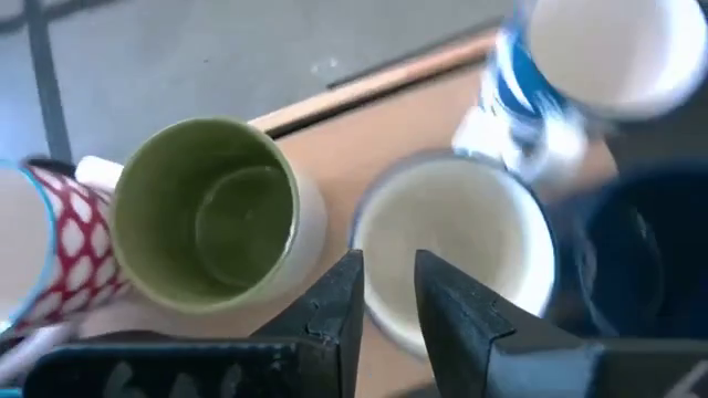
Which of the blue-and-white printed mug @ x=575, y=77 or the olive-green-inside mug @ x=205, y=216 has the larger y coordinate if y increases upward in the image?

The blue-and-white printed mug.

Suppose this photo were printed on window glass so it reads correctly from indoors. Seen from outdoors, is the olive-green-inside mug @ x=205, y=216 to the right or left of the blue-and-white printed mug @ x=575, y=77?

Right.

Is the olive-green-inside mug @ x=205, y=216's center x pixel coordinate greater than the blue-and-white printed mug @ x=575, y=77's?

No.

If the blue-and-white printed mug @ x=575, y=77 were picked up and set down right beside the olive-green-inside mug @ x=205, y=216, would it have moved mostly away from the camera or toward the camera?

Away from the camera.

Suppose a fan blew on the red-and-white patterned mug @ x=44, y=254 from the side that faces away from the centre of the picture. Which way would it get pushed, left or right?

Right.

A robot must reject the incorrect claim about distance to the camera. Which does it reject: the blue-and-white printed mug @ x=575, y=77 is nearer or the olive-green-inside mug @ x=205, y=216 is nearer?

The olive-green-inside mug is nearer.

